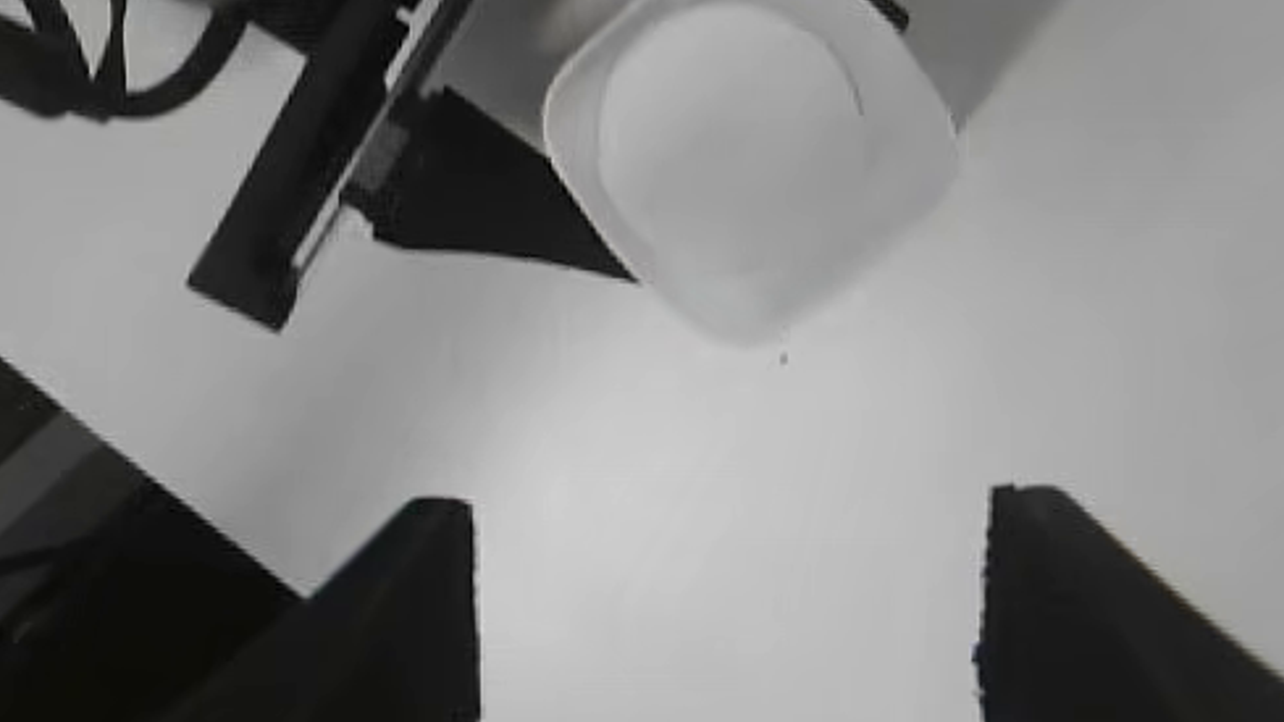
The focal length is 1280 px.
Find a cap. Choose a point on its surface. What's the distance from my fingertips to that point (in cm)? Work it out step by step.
Where the fingertips would meet: pixel (731, 590), depth ≈ 12.1 cm
Cap: pixel (744, 106), depth ≈ 17.6 cm
Ahead = object depth - fingertip depth = 17.6 - 12.1 = 5.5 cm
Right of the fingertips ≈ 0.1 cm
Down from the fingertips ≈ -5.5 cm
Total distance = √(ahead² + right² + down²) = √(5.5² + 0.1² + (-5.5)²) = 7.8 cm
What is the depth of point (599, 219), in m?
0.196
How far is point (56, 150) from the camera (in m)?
0.315
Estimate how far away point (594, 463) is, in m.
0.312
